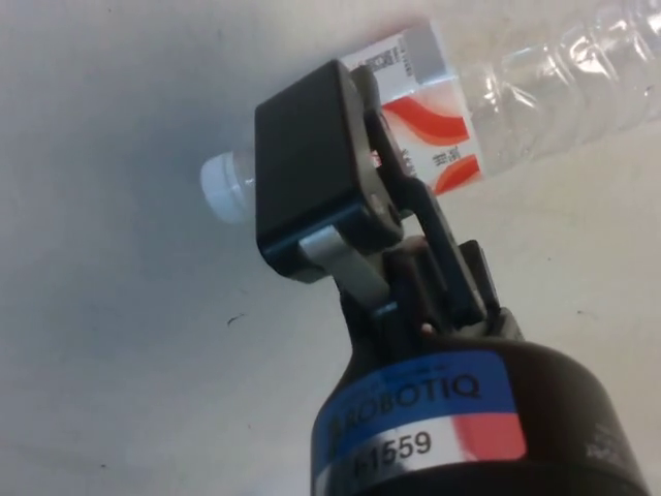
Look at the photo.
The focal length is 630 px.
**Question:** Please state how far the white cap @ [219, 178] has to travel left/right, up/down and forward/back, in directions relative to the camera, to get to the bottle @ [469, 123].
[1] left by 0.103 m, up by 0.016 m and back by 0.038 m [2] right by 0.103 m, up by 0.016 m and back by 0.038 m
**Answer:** [2]

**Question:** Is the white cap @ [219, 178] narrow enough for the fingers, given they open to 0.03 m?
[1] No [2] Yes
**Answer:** [2]

